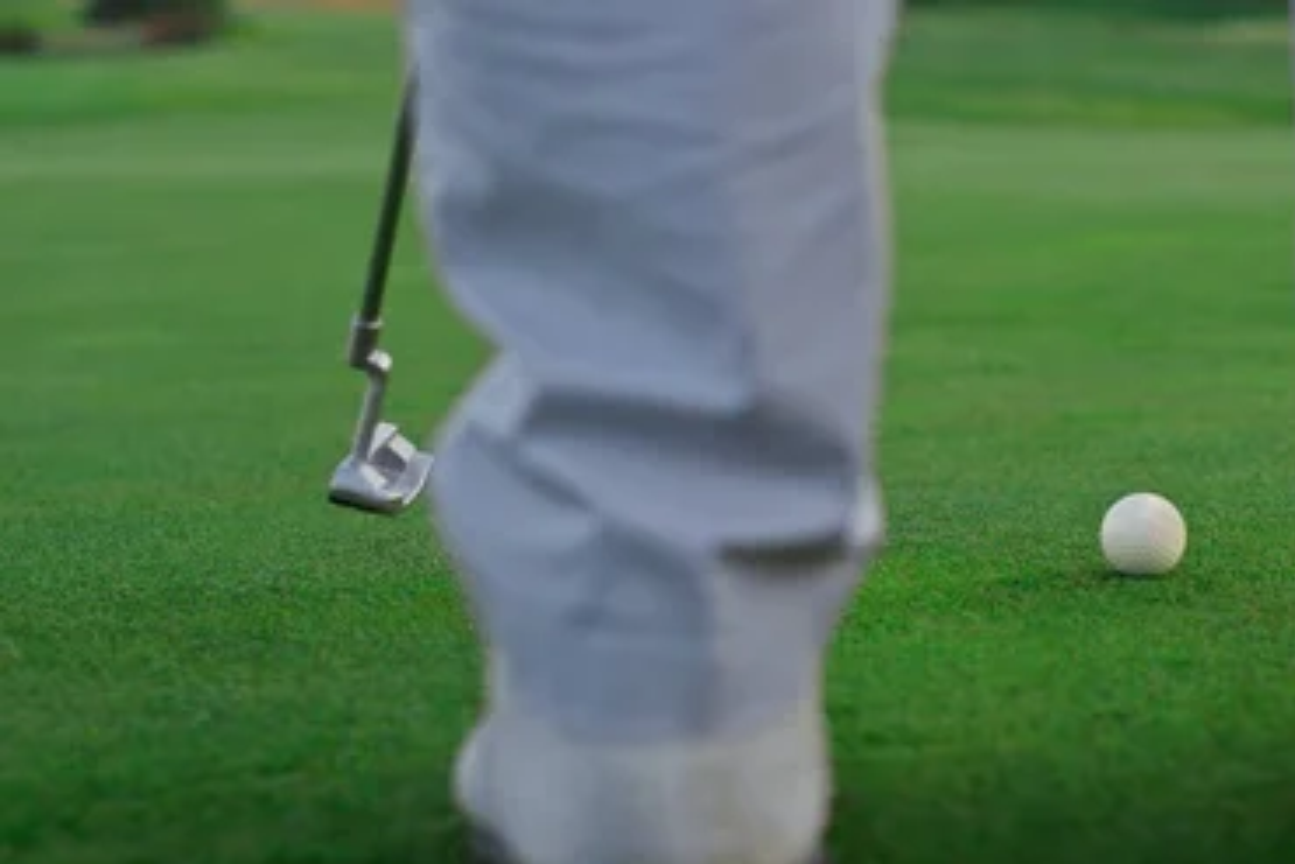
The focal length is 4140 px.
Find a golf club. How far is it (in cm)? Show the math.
Position in the image: (376, 438)
Edge pixels: (372, 512), (411, 78)
Size in the image = sqrt((411 - 372)**2 + (512 - 78)**2) = 436 px
Actual size ~ 21.8 cm
Distance from the camera = focal length * actual size / size in the image = 4140 * 21.8 / 436 = 207.0 cm
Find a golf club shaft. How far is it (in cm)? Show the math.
Position in the image: (386, 236)
Edge pixels: (358, 369), (414, 78)
Size in the image = sqrt((414 - 358)**2 + (369 - 78)**2) = 296 px
Actual size ~ 14.3 cm
Distance from the camera = focal length * actual size / size in the image = 4140 * 14.3 / 296 = 200.0 cm
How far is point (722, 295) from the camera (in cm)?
149.2
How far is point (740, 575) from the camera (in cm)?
152.1
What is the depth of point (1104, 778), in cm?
181.0
